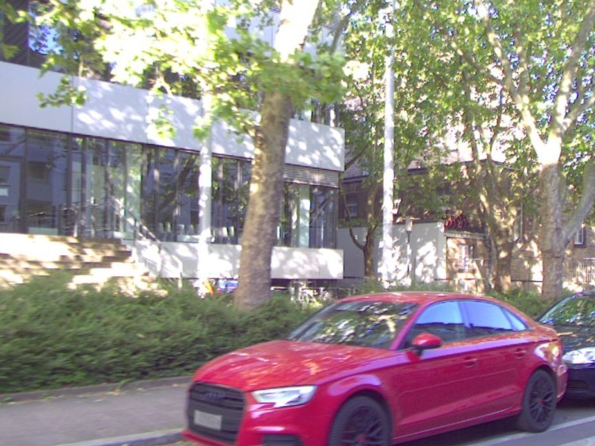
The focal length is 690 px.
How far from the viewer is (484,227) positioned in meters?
38.5

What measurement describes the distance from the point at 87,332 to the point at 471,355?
489 centimetres

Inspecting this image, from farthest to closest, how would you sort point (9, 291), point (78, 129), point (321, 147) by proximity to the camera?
point (321, 147)
point (78, 129)
point (9, 291)

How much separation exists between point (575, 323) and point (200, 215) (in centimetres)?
1256

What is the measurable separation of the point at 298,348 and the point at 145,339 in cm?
367

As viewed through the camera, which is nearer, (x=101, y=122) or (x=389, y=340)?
(x=389, y=340)

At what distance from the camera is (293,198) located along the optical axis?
2679cm

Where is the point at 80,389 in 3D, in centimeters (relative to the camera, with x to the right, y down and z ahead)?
(-254, 188, 799)

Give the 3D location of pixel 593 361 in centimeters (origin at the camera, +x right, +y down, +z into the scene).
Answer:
(354, 159, 806)

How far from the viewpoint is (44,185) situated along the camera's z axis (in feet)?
95.8

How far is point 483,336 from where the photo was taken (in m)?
6.46

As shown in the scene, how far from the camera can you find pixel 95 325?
28.8 feet

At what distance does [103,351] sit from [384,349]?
4244mm

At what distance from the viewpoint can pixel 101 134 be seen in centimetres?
2183

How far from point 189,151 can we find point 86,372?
17.9 meters

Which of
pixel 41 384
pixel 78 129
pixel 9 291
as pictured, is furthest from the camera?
pixel 78 129

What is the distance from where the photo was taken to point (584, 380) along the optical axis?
807cm

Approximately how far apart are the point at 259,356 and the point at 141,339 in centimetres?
353

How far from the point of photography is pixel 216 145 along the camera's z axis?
24.4 meters

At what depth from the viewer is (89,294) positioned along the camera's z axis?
31.8ft

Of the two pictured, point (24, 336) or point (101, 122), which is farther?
point (101, 122)

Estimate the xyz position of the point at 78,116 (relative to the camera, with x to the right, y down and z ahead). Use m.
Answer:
(-6.68, -3.11, 21.43)

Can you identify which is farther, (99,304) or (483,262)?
(483,262)
